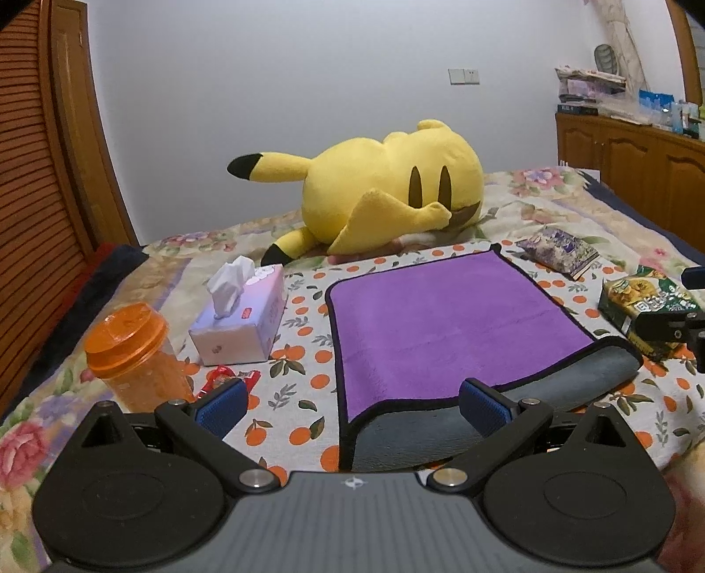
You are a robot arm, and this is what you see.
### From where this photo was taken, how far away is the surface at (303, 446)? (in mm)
267 mm from the camera.

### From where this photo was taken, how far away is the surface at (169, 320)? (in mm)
528 mm from the camera.

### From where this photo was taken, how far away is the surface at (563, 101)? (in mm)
1359 mm from the camera.

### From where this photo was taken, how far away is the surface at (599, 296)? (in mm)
343 mm from the camera.

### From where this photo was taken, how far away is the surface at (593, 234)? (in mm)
558 mm from the camera.

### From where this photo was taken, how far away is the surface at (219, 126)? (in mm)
1395 mm from the camera.

